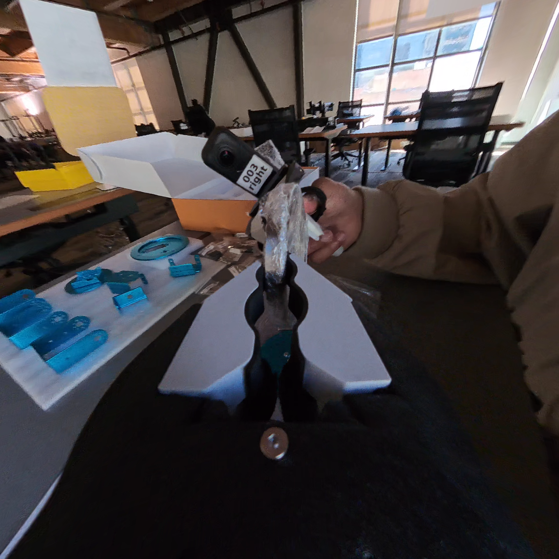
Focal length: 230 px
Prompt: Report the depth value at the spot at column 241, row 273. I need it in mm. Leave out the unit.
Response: 113

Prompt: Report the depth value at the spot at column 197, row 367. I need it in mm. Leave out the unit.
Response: 69

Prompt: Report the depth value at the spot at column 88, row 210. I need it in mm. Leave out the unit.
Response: 1125

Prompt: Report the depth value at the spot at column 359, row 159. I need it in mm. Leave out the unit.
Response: 4232

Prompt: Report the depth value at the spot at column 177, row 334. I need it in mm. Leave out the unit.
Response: 81

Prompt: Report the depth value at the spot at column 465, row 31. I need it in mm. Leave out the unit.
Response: 4111

